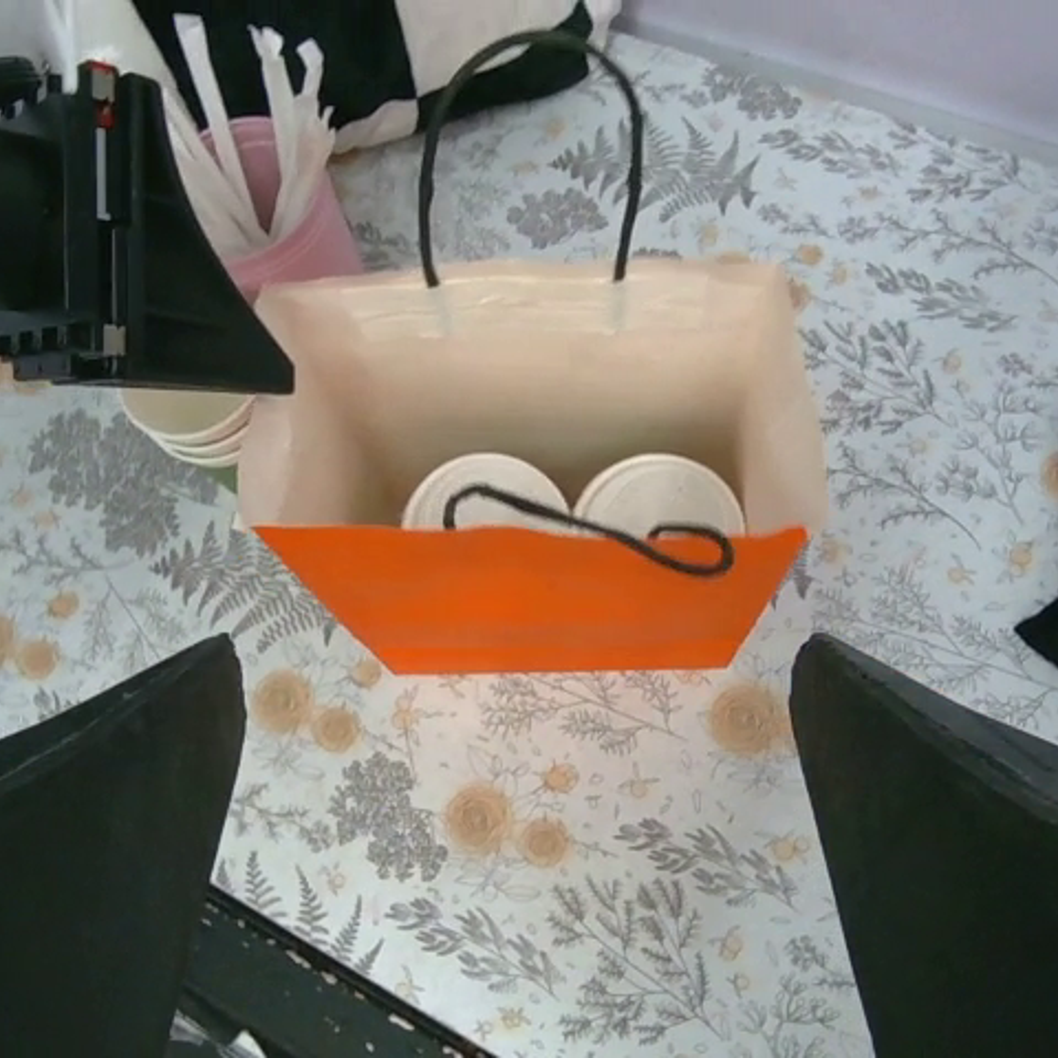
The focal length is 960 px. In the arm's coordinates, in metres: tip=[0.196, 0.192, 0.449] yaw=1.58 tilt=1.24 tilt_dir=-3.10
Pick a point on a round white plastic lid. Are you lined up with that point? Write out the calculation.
Round white plastic lid: at (651, 490)
Going straight down, the gripper lands at: (608, 837)
Gap right in the picture ≈ 0.031 m
Gap up in the picture ≈ 0.158 m
Picture right, in the arm's axes = (cos(yaw), sin(yaw)) = (cos(1.58), sin(1.58)) = (-0.009, 1.000)
Picture up, in the arm's axes = (-sin(yaw), cos(yaw)) = (-1.000, -0.009)
Move = gap right · picture right + gap up · picture up = 0.031 · (-0.009, 1.000) + 0.158 · (-1.000, -0.009) = (-0.158, 0.030) m
Goal = tip + move = (0.196, 0.192) + (-0.158, 0.030) = (0.038, 0.222) m
Distance to move = √((-0.158)² + 0.030²) = 0.161 m
Lined up (within 0.02 m)? 0.161 ≥ 0.02, so no
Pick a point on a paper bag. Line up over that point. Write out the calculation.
Paper bag: at (571, 369)
Going straight down, the gripper lands at: (608, 837)
Gap right in the picture ≈ -0.004 m
Gap up in the picture ≈ 0.199 m
Picture right, in the arm's axes = (cos(yaw), sin(yaw)) = (cos(1.58), sin(1.58)) = (-0.009, 1.000)
Picture up, in the arm's axes = (-sin(yaw), cos(yaw)) = (-1.000, -0.009)
Move = gap right · picture right + gap up · picture up = -0.004 · (-0.009, 1.000) + 0.199 · (-1.000, -0.009) = (-0.199, -0.006) m
Goal = tip + move = (0.196, 0.192) + (-0.199, -0.006) = (-0.003, 0.186) m
Distance to move = √((-0.199)² + (-0.006)²) = 0.199 m
Lined up to begin with (within 0.02 m)? 0.199 ≥ 0.02, so no
